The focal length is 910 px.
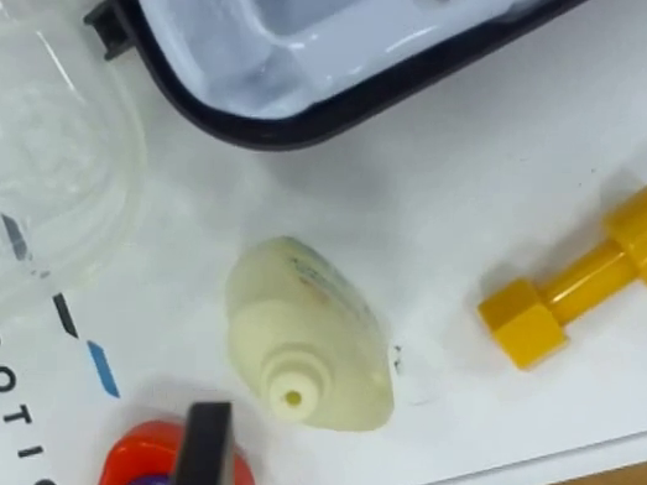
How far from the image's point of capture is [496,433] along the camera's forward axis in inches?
12.41

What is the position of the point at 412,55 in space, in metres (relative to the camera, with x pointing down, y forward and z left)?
(-0.051, 0.254, -0.024)

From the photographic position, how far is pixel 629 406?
31.1 cm

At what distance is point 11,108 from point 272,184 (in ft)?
0.28

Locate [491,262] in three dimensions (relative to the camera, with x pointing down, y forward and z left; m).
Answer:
(0.007, 0.303, -0.056)

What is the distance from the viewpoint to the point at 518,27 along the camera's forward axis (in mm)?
252

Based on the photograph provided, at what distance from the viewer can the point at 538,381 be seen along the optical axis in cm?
31.1

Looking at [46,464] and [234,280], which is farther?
[46,464]

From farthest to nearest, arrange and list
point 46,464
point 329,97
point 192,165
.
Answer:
point 46,464 > point 192,165 > point 329,97

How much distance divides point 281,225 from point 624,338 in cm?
12.2

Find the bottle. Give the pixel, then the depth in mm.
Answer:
[314, 340], 229 mm

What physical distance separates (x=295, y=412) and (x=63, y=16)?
12.3cm

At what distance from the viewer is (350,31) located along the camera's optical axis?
0.24 meters

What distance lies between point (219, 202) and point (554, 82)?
0.11 metres

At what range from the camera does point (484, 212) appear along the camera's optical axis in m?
0.30

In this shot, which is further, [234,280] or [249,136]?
[234,280]

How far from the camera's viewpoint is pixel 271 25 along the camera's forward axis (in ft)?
0.80

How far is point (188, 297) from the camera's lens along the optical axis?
307mm

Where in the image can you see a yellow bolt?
(593, 278)
